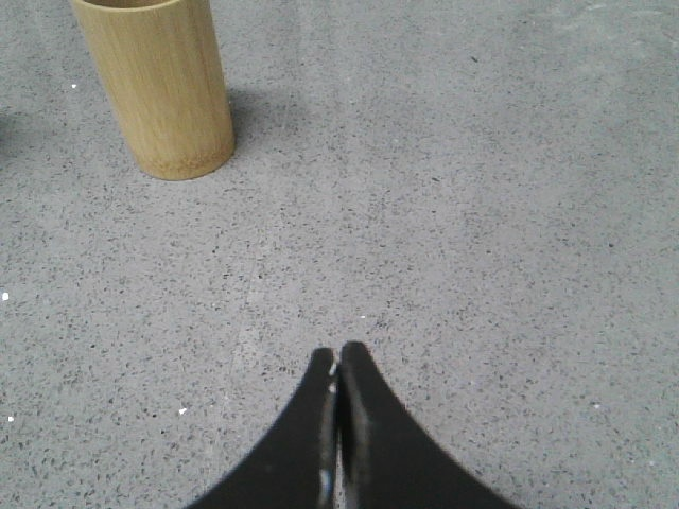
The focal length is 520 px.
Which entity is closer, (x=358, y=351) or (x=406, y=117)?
(x=358, y=351)

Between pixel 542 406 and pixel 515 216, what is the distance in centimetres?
13.6

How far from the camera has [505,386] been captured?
278 millimetres

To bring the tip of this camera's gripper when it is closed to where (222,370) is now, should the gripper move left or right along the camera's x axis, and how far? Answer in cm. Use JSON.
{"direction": "left", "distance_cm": 6.7}

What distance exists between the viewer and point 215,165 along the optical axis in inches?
15.27

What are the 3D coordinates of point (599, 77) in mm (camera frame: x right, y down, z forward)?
(230, -148, 470)

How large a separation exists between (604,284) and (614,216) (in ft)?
0.206

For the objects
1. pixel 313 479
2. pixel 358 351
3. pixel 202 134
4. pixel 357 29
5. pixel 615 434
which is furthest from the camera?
pixel 357 29

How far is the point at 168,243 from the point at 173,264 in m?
0.019

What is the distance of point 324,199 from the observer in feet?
1.215

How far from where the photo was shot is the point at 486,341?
0.970 ft

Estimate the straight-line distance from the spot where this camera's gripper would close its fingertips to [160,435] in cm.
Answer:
18.3

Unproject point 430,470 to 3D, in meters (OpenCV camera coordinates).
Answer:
(0.011, 0.030, 0.069)

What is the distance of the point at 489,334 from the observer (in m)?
0.299

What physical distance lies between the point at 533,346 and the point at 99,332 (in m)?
0.247

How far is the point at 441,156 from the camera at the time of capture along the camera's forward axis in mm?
402

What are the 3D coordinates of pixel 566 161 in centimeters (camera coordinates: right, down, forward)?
(16.9, -6.2, 39.6)

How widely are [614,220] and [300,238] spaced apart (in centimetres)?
21.4

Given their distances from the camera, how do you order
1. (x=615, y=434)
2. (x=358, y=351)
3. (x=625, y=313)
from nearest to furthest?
1. (x=358, y=351)
2. (x=615, y=434)
3. (x=625, y=313)

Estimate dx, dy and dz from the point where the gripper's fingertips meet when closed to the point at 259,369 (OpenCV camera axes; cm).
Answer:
(-4.7, 3.7, 16.8)

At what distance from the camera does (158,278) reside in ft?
1.067

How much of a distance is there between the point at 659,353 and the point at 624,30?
0.378 metres

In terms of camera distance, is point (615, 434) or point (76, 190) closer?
point (615, 434)

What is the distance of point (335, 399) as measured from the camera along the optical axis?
90 millimetres

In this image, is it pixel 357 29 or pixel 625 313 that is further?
pixel 357 29

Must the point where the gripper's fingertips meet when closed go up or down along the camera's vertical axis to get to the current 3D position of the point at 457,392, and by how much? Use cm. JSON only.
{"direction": "down", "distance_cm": 4.8}

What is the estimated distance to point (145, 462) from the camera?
253mm
